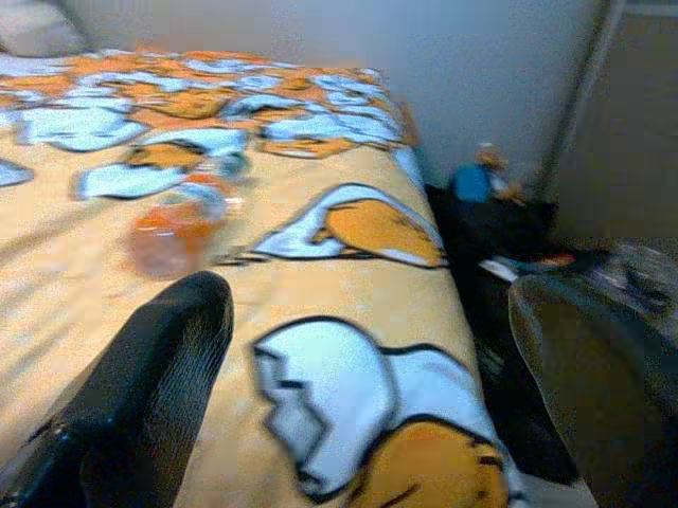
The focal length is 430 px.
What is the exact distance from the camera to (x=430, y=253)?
0.429m

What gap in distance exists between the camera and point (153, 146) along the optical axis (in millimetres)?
549

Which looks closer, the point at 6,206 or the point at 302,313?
the point at 302,313

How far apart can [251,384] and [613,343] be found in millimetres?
236

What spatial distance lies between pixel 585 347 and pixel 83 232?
40.0 cm

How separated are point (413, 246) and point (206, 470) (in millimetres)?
260

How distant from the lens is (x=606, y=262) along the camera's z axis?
921 millimetres

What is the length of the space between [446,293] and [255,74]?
886mm

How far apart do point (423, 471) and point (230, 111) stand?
63.6 centimetres

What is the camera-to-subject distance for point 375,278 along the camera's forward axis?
1.153 ft

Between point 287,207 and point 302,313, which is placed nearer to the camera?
point 302,313

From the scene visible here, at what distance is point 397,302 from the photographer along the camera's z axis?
33.6 centimetres

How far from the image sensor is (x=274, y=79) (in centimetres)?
101.1

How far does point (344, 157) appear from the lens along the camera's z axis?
1.846 ft

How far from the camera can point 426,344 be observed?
315 millimetres

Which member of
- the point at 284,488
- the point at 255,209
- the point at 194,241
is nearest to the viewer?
the point at 284,488

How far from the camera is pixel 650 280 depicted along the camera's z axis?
2.779ft

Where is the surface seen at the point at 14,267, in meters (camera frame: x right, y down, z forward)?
(-0.252, 0.013, 0.331)

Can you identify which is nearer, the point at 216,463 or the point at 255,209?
the point at 216,463

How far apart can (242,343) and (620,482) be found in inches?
9.70

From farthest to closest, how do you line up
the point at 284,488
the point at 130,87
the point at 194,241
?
1. the point at 130,87
2. the point at 194,241
3. the point at 284,488

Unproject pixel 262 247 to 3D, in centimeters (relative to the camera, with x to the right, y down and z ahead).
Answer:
(-6.7, -0.2, 36.9)

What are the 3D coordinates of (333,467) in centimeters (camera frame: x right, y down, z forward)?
(-0.5, 13.1, 26.0)
